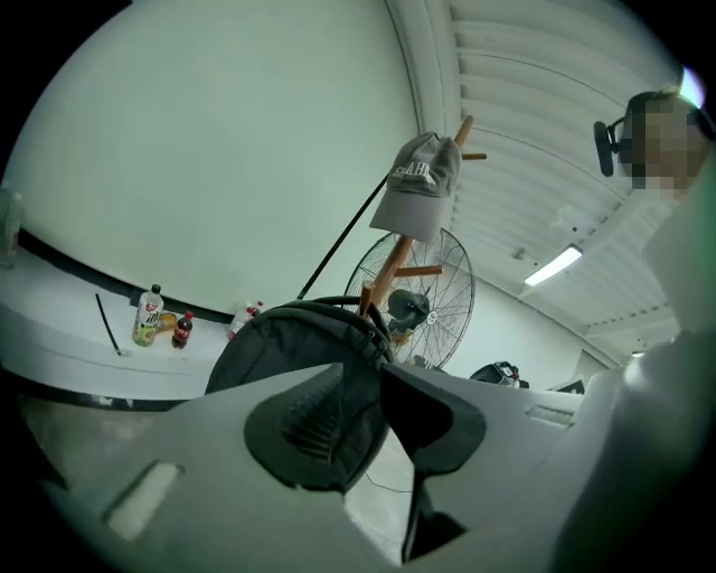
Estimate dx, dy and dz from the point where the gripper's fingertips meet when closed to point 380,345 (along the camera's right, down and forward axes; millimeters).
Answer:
(21, 32, 115)

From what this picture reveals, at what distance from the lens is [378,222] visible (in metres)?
0.265

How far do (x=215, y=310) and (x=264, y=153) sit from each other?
753 millimetres

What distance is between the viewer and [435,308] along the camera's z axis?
753 millimetres

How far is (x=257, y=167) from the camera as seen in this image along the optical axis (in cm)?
55.3

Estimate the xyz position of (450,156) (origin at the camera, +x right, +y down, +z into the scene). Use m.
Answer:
(0.172, -0.244, 0.253)

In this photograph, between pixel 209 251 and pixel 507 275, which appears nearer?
pixel 209 251

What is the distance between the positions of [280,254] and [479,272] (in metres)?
3.714

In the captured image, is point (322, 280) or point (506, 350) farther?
point (506, 350)

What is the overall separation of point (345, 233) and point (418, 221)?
3.214ft

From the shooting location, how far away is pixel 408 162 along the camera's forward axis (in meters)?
0.243

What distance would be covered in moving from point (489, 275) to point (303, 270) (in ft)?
11.985

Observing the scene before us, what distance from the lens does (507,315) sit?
275.7cm

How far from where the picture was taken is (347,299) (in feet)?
0.995

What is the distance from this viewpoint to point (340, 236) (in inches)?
45.20

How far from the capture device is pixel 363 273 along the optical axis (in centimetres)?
57.4

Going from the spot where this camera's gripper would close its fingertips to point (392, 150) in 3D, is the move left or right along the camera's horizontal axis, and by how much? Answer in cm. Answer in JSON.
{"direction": "right", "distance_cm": 24.6}

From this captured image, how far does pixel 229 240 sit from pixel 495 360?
402.2cm

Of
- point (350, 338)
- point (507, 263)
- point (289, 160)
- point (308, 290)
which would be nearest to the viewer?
point (350, 338)

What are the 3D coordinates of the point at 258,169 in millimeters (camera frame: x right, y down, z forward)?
(-418, -477, 562)

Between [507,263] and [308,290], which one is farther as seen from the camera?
[507,263]

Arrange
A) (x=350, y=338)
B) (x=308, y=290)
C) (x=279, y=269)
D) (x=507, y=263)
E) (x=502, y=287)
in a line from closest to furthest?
1. (x=350, y=338)
2. (x=279, y=269)
3. (x=308, y=290)
4. (x=507, y=263)
5. (x=502, y=287)

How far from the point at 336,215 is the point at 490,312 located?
3.501 metres

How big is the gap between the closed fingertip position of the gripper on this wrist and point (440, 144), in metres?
0.383

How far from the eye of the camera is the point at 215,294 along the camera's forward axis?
0.651 meters

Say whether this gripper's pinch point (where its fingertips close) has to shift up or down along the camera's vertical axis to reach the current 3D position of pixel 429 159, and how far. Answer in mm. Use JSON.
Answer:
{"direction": "up", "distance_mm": 267}

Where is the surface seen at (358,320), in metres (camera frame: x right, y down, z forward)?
(-0.002, 0.052, 0.237)
